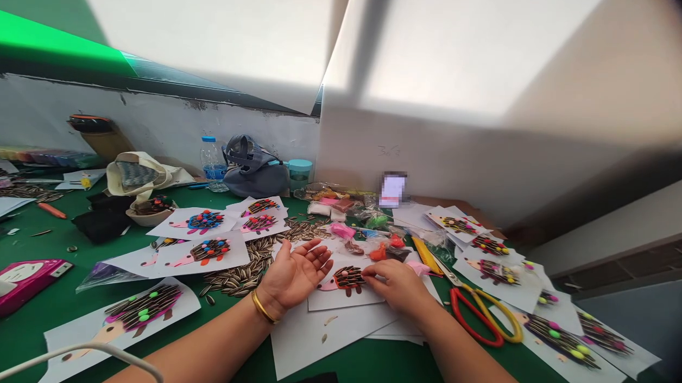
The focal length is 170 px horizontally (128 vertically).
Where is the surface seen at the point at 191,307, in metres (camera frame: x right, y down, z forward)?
(-0.245, 0.254, 0.267)

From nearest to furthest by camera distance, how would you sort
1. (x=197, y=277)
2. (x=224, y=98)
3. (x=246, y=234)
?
(x=197, y=277) < (x=246, y=234) < (x=224, y=98)

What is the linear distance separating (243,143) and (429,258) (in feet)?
2.134

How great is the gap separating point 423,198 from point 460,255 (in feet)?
0.910

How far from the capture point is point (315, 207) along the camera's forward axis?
533mm

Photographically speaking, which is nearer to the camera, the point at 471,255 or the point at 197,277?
the point at 197,277

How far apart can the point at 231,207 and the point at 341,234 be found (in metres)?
0.320

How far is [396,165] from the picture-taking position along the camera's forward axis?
0.585m

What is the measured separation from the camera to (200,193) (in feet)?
1.863

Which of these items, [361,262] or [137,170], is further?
[137,170]

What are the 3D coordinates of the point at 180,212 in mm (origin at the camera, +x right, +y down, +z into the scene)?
(-390, 69, 399)

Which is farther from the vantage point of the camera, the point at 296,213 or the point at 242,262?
the point at 296,213

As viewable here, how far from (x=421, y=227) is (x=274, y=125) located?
1.934ft

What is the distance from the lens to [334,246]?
43.3 centimetres

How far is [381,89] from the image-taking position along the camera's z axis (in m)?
0.432

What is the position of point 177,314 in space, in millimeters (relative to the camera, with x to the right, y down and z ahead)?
(-258, 258, 255)

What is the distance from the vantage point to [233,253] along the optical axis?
35.6 cm

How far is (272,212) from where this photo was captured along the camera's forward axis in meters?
0.478

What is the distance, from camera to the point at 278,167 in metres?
0.535

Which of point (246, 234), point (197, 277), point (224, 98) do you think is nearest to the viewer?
point (197, 277)

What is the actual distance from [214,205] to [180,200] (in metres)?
0.114

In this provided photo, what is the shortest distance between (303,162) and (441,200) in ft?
1.752

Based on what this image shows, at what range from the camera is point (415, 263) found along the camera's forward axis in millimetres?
394
